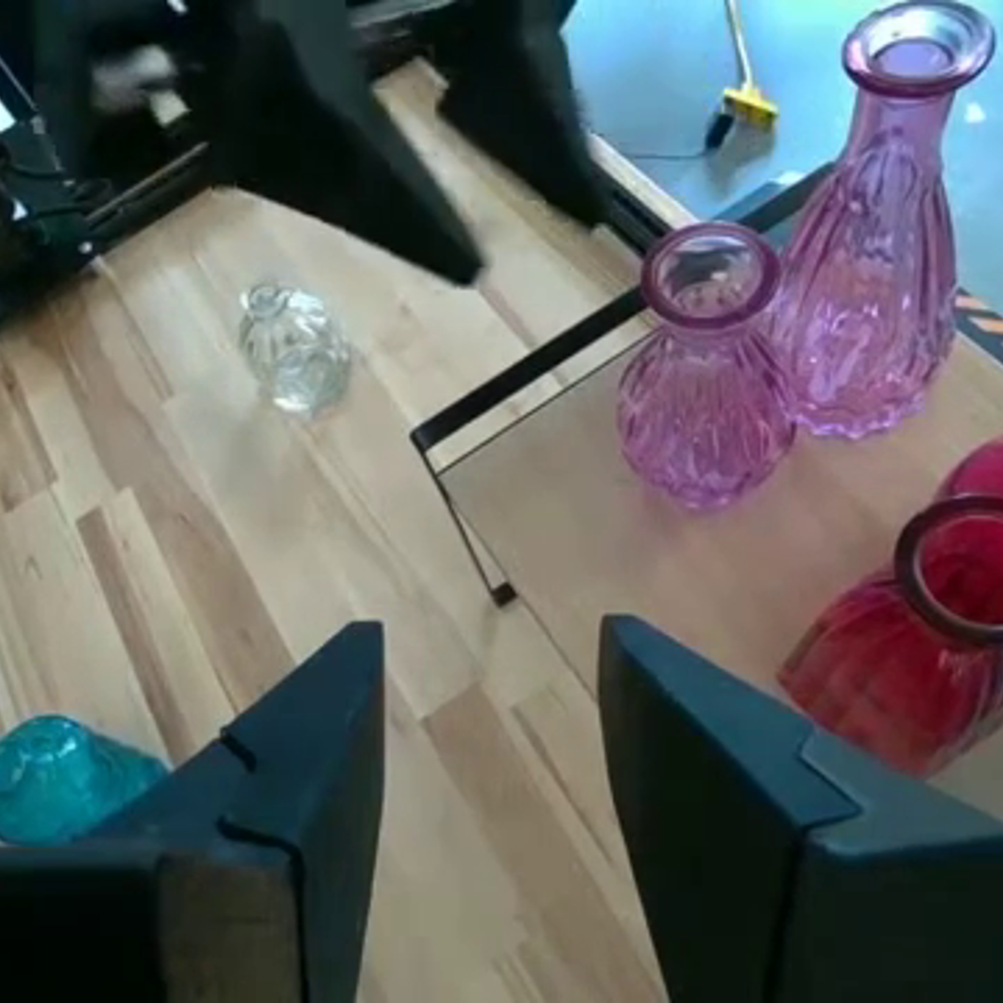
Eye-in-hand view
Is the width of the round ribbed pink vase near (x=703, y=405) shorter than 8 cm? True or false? true
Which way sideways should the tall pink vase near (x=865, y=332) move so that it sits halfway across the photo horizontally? left
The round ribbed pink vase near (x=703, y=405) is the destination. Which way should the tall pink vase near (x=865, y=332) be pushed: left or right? left
